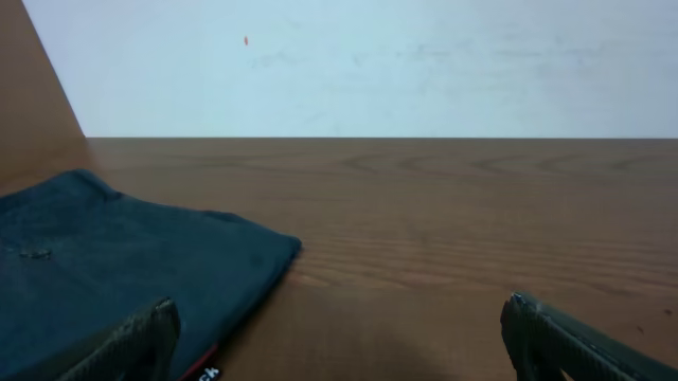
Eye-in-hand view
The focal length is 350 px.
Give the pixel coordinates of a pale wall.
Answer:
<370, 64>
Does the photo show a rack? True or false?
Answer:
False
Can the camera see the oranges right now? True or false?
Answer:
False
